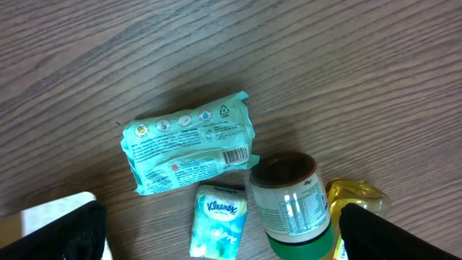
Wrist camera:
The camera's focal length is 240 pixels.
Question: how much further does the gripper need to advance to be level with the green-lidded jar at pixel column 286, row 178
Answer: Roughly 0.096 m.

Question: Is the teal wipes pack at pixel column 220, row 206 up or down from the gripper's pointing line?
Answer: You'd move down.

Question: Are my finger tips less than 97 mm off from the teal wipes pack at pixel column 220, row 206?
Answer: No

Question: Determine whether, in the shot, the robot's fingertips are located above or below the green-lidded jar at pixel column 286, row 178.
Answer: The robot's fingertips appear below the green-lidded jar at pixel column 286, row 178 in the shot.

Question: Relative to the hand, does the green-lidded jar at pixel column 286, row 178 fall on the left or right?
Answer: Right, I think.

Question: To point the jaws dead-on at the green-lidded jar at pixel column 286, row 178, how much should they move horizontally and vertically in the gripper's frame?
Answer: It's 0.049 m right and 0.052 m down.

